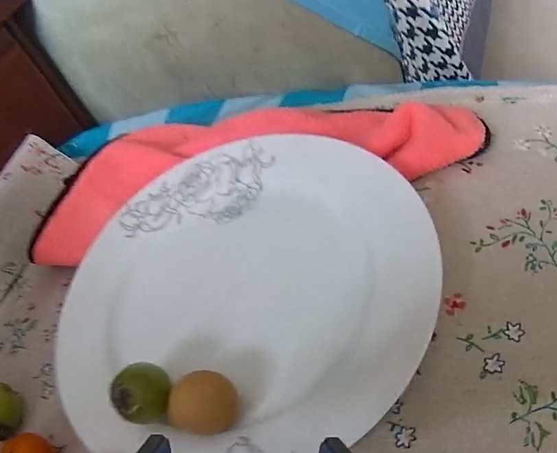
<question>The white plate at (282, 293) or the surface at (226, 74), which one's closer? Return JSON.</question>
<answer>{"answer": "white plate at (282, 293)"}</answer>
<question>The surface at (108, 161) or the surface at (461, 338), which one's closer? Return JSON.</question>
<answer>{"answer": "surface at (461, 338)"}</answer>
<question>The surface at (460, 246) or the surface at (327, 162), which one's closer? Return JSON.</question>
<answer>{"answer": "surface at (460, 246)"}</answer>
